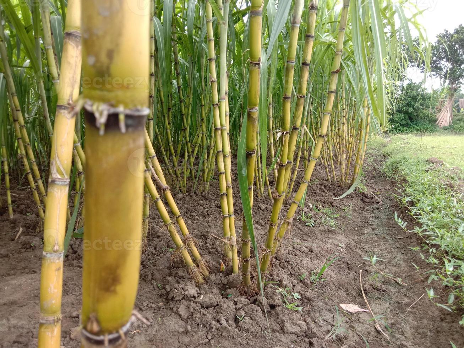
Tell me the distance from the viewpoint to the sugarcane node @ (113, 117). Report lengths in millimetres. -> 181 millimetres
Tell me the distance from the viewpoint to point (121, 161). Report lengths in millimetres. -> 185 millimetres
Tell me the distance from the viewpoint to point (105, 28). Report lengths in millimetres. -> 174 millimetres
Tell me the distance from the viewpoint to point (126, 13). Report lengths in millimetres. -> 176 millimetres
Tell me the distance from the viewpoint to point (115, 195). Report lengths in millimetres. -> 186 millimetres
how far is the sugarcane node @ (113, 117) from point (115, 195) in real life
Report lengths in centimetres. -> 4.2 centimetres
